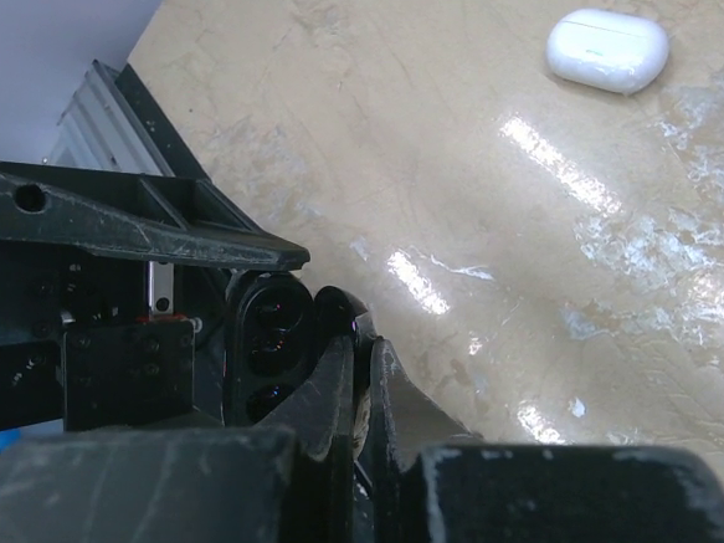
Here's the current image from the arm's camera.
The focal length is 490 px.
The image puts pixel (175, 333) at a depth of 20 centimeters.
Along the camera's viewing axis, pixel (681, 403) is 25 centimeters out.
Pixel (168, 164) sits 50 centimeters from the camera.
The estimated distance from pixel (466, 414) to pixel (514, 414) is 3 centimeters.
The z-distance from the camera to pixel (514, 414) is 29 centimeters.
